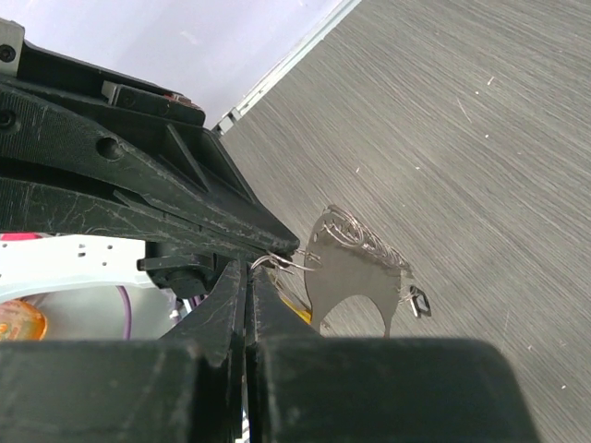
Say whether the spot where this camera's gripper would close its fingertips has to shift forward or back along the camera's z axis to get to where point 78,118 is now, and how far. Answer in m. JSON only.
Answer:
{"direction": "back", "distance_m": 0.020}

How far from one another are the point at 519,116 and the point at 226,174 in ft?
1.18

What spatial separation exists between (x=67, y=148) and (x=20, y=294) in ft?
1.15

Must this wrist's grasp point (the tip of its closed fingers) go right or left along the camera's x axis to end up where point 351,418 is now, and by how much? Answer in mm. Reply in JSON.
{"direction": "right", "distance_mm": 23}

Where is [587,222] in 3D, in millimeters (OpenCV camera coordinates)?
(248, 1, 365)

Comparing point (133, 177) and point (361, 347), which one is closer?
point (361, 347)

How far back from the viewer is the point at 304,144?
1.794ft

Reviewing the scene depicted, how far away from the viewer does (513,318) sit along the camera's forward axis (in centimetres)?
36.4

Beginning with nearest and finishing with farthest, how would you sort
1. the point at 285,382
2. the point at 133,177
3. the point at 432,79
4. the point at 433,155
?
the point at 285,382, the point at 133,177, the point at 433,155, the point at 432,79

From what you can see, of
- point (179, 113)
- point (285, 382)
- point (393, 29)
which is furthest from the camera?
point (393, 29)

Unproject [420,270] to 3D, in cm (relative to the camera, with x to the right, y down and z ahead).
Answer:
(12.5, 5.0, 41.6)

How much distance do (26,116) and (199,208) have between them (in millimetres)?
65

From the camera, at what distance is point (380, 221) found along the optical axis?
455mm

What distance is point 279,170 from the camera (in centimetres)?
55.2

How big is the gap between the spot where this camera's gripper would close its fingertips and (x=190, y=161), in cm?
5.5

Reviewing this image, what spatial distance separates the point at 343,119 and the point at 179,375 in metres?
0.52

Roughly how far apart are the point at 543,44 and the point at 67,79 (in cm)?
46.6

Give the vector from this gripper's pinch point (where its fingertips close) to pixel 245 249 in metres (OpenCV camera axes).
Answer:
(-0.002, -0.009, 0.008)

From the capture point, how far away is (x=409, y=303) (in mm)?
410

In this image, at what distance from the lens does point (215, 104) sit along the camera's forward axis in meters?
0.69

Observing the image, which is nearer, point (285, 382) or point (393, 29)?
point (285, 382)

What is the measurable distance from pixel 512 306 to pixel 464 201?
0.361 ft

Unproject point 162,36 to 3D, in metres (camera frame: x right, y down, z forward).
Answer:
(-0.196, -0.272, 0.569)

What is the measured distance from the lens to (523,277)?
0.37 m

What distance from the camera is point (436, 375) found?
0.03 meters

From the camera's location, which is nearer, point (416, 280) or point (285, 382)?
point (285, 382)

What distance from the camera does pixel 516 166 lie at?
408 millimetres
